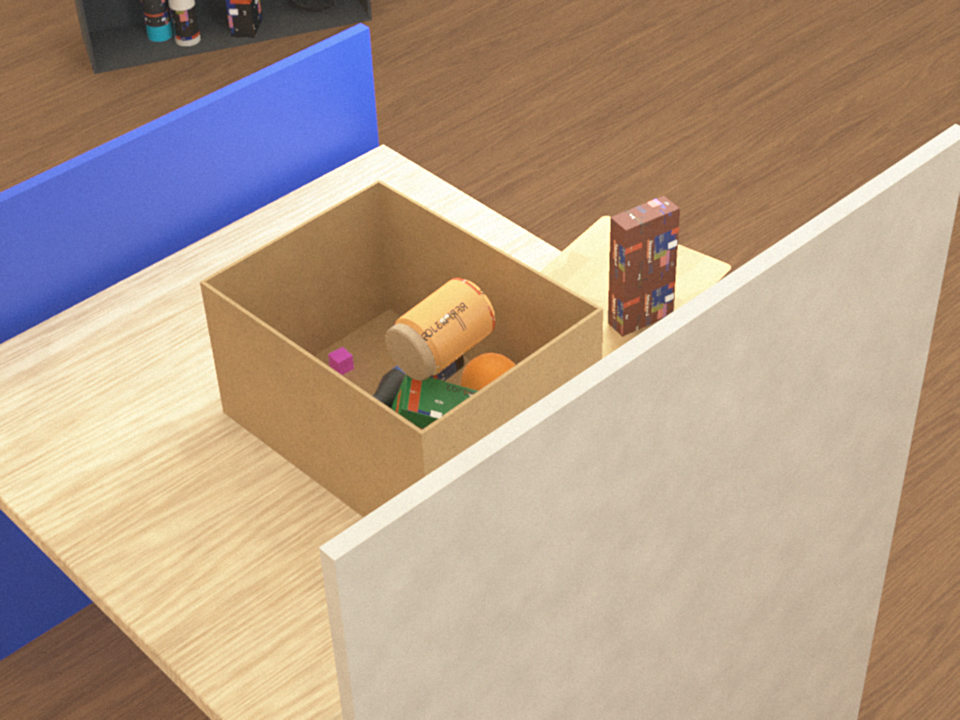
| estimated 3D distance, the block at (341, 361) to the point at (96, 441) | 0.34 m |
| camera range to the block at (341, 361) | 2.21 m |
| the point at (686, 237) vs the jar at (440, 329) closest | The jar at (440, 329) |
| estimated depth of the box at (642, 265) | 2.21 m |
| depth of the point at (774, 468) | 1.83 m |
| camera proximity the point at (96, 441) vs the point at (270, 140) | The point at (96, 441) |
| Distance (the jar at (440, 329), the box at (642, 265)) | 0.38 m |
